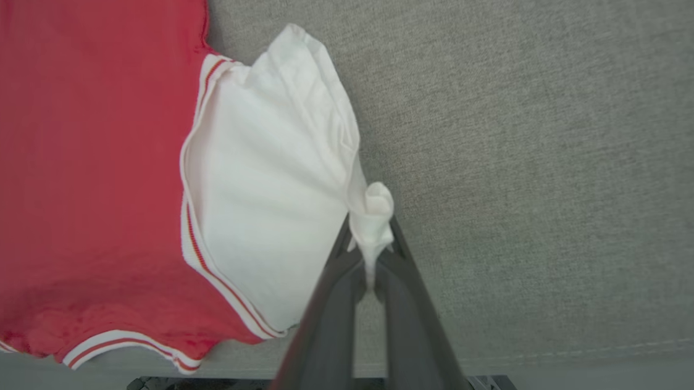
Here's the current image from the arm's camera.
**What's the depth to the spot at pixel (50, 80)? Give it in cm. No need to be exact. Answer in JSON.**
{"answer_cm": 21}

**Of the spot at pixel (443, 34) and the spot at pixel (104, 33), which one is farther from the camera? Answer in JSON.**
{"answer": "spot at pixel (104, 33)"}

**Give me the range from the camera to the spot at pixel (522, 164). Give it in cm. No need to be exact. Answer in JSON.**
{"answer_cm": 13}

